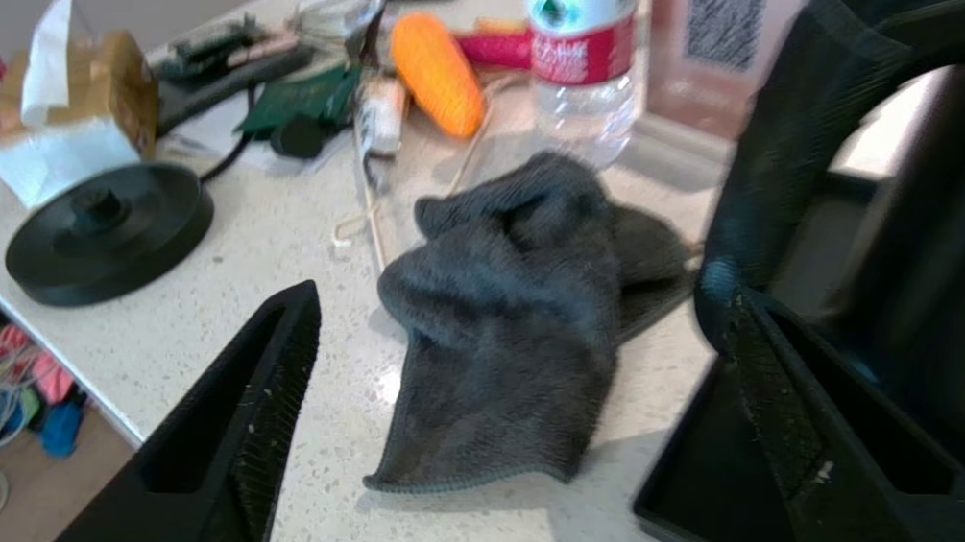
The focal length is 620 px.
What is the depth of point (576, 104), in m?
0.373
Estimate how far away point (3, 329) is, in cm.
163.1
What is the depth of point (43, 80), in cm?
43.0
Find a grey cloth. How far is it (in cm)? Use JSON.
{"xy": [520, 327], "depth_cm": 29.8}
